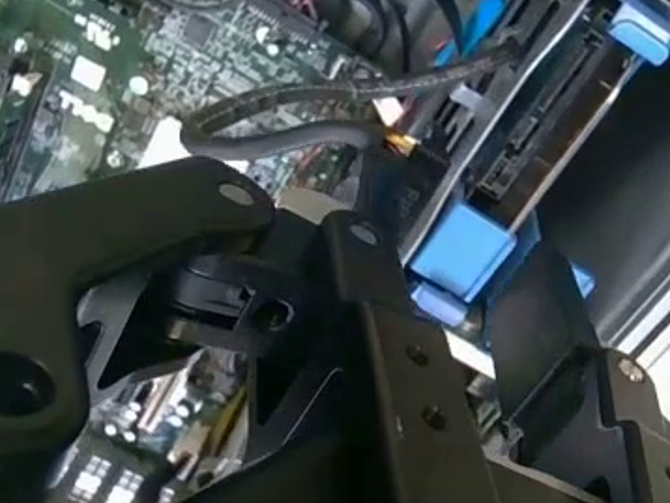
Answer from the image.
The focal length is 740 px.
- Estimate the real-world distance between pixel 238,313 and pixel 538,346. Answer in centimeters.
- ~6.0cm
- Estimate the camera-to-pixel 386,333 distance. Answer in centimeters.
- ~9.4cm
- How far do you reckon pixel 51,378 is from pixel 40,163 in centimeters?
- ~33.8cm
